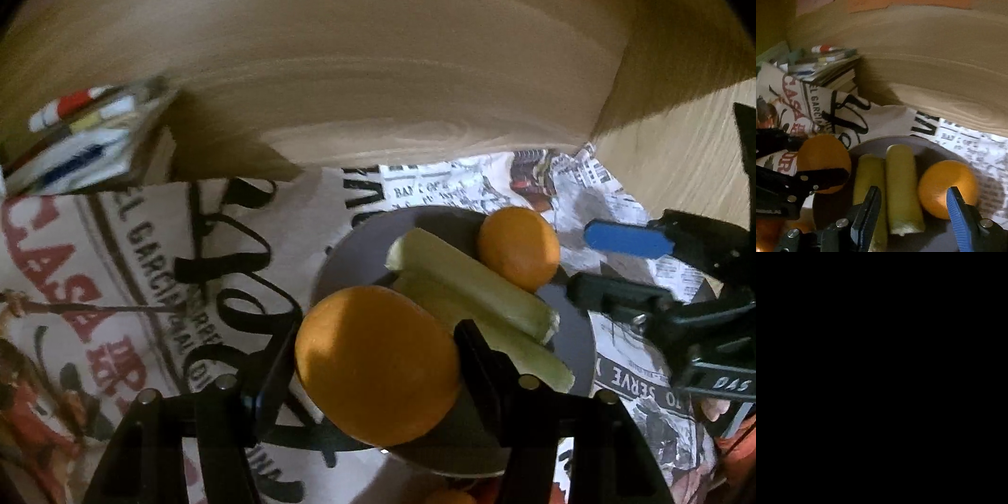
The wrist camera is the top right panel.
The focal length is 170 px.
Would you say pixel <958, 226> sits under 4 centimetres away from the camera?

No

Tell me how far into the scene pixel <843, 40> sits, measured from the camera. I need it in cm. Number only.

29.7

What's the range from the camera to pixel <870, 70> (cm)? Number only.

30.4

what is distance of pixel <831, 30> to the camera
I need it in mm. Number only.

297

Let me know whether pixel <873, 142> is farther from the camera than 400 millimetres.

No

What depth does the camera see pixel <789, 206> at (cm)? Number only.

9.8

